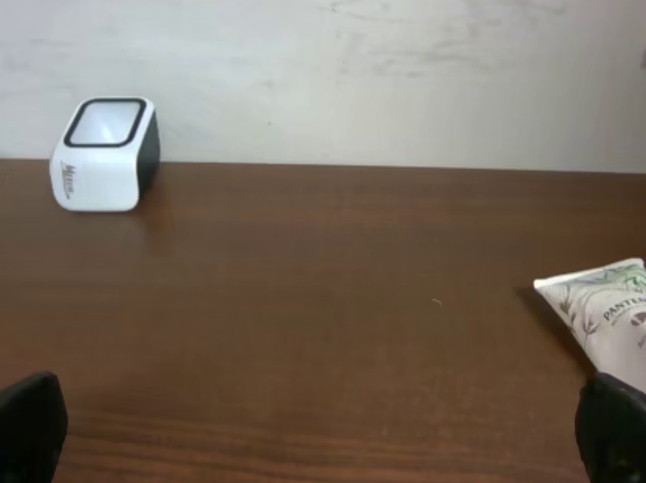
[INFO] forward end effector travel left to the white Pantene tube: 0.211 metres
[INFO] the white Pantene tube L-R distance from jaws: Right: 0.192 metres
